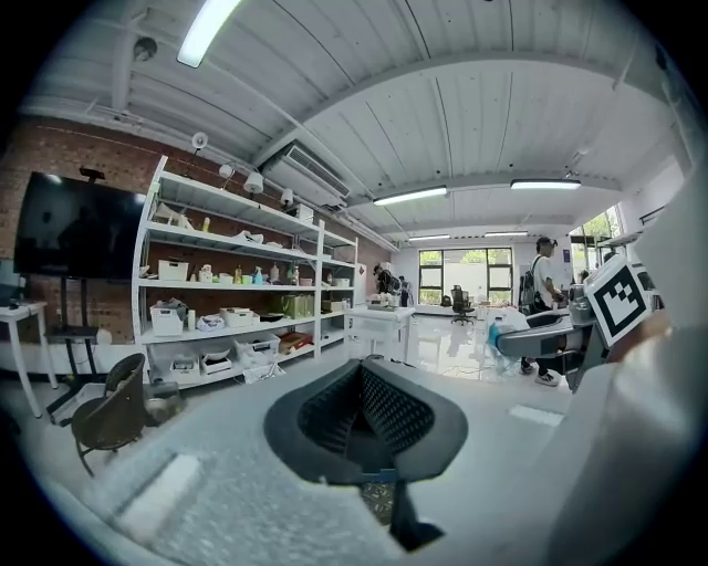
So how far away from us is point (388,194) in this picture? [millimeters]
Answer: The camera is 2793mm from point (388,194).
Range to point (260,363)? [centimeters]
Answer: Its depth is about 144.4cm.
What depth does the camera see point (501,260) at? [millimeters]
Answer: It's 4675mm away.
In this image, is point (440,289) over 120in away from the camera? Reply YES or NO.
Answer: YES
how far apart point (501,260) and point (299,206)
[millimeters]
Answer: I'd say 6371mm.
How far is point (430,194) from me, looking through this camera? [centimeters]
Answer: 220.5cm.
